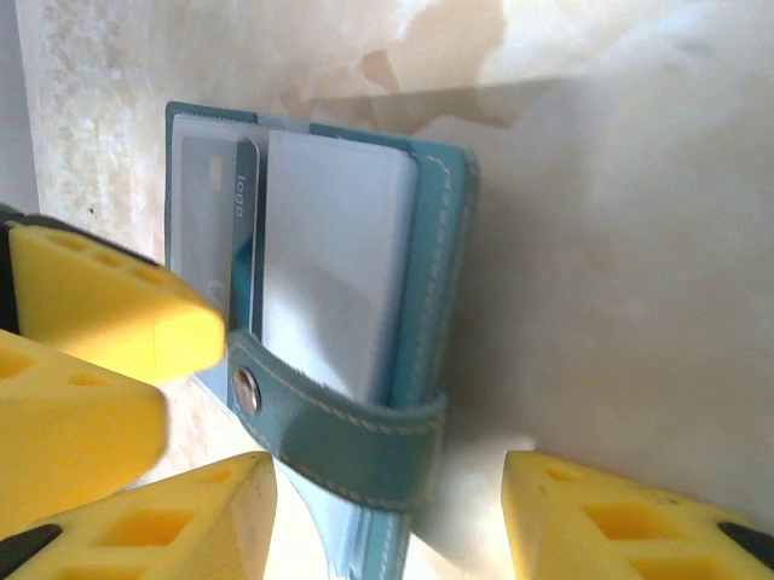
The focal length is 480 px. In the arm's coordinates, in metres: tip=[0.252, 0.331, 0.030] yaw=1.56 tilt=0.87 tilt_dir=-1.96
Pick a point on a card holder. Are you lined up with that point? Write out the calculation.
Card holder: at (369, 453)
Spot straight below the gripper: (390, 474)
Offset right in the picture ≈ 0.005 m (measured in the arm's xy plane; from this camera angle, the point appears left of the landing spot)
Offset up in the picture ≈ 0.010 m
Picture right, in the arm's axes = (cos(yaw), sin(yaw)) = (cos(1.56), sin(1.56)) = (0.011, 1.000)
Picture up, in the arm's axes = (-sin(yaw), cos(yaw)) = (-1.000, 0.011)
Move = offset right · picture right + offset up · picture up = 0.005 · (0.011, 1.000) + 0.010 · (-1.000, 0.011) = (-0.010, 0.005) m
Goal = tip + move = (0.252, 0.331) + (-0.010, 0.005) = (0.242, 0.336) m
Distance to move = √((-0.010)² + 0.005²) = 0.011 m
Lined up (within 0.02 m)? 0.011 < 0.02, so yes
